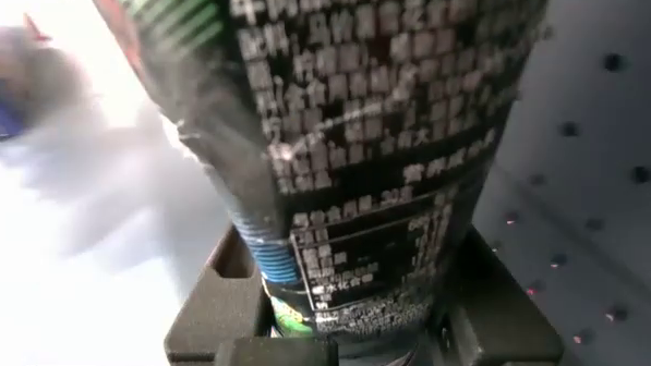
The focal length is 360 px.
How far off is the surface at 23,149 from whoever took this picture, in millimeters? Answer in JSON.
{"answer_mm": 288}

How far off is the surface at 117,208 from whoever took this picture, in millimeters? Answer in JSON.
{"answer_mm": 242}

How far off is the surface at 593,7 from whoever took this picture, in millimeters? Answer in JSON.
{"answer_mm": 112}

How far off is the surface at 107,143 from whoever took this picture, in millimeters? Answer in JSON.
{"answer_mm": 293}

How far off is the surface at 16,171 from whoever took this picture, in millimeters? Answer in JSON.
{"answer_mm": 270}

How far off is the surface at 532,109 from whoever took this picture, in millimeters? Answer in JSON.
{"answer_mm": 141}

